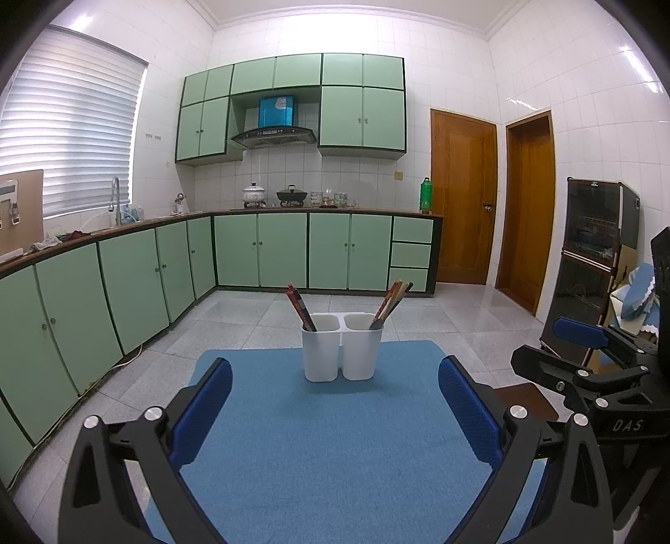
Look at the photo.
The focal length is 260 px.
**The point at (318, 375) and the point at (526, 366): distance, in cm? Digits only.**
41.8

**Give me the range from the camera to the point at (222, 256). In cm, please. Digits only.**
229.3

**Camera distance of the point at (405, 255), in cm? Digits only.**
221.3

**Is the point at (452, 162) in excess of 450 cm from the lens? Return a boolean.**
False

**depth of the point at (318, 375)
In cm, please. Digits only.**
47.9

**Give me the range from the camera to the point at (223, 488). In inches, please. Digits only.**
9.4

